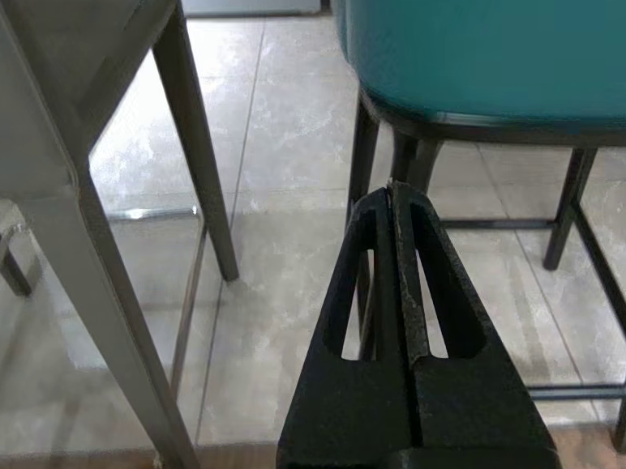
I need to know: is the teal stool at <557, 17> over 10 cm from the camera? yes
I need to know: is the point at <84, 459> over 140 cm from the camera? no
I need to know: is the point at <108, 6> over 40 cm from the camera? yes
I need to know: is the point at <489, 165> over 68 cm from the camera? yes
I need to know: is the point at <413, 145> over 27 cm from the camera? yes
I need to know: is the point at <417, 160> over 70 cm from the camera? no
